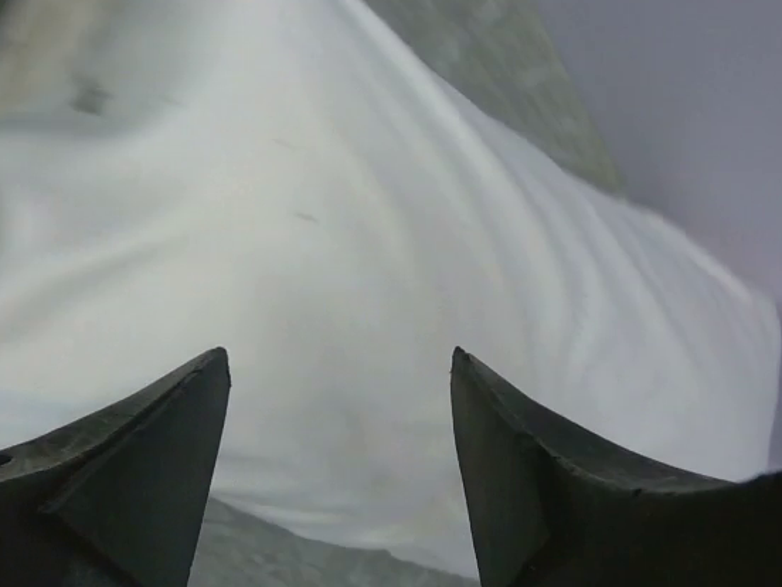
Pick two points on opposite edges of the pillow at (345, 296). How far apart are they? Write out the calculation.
Physical span ≈ 28.9 cm
Edge pixels: (298, 533), (397, 38)
Span in pixels = √((397 - 298)² + (533 - 38)²) = 505 px
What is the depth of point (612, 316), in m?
0.335
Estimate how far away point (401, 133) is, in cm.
29.4
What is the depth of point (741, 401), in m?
0.413
